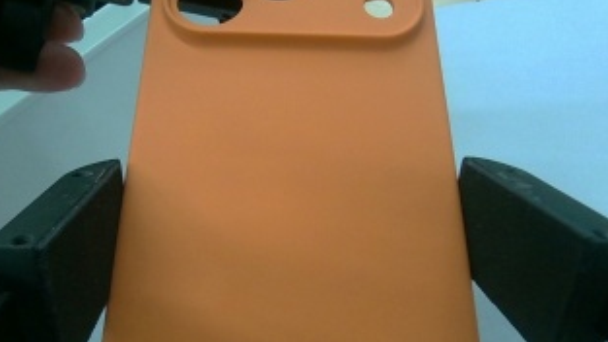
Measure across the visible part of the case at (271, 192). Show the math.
Physical span ≈ 6.5 cm
Edge pixels: (127, 192), (457, 192)
Apparent span = 457 − 127 = 330 px
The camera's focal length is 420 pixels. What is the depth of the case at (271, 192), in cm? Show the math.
Depth = focal length × physical span ÷ apparent span = 420 × 6.5 ÷ 330 = 8.3 cm
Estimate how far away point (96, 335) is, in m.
0.207
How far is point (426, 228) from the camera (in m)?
0.080
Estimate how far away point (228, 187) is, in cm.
8.3
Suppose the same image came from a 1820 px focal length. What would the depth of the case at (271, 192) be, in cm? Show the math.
Depth = focal length × physical span ÷ apparent span = 1820 × 6.5 ÷ 330 = 35.8 cm
